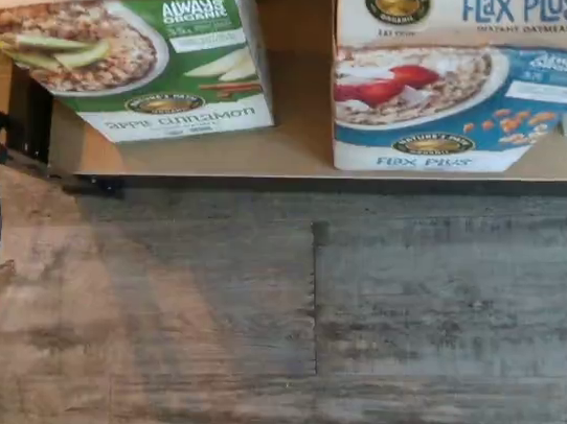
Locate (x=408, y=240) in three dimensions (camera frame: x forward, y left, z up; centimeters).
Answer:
(53.9, -10.7, -2.5)

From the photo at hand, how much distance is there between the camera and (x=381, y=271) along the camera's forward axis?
53.8 centimetres

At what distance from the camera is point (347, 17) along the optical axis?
280 mm

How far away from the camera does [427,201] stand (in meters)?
0.54

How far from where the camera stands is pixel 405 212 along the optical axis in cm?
54.2

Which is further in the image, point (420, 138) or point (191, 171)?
point (191, 171)

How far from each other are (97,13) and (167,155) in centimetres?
20.0

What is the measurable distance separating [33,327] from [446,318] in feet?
1.18

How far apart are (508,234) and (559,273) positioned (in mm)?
51

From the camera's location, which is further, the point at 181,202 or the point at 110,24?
the point at 181,202

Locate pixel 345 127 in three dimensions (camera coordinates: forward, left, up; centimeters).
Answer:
(36.9, -3.6, 4.9)

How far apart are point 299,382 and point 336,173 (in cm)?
18.5

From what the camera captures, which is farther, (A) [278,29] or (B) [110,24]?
(A) [278,29]

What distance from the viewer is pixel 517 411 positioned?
51.4cm

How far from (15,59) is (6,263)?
0.961 feet

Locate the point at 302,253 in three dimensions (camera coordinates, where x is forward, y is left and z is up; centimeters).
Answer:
(54.6, -1.7, -3.6)

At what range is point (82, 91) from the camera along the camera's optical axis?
0.38 m

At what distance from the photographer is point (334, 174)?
0.48m

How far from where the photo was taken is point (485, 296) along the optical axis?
0.53 metres

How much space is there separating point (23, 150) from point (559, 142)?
383 mm

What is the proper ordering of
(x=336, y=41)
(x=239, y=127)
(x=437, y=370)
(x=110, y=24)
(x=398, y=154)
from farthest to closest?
(x=437, y=370) > (x=239, y=127) > (x=398, y=154) > (x=110, y=24) > (x=336, y=41)

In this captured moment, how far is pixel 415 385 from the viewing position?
1.716 ft

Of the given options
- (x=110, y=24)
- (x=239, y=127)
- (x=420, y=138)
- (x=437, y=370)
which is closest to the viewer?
(x=110, y=24)
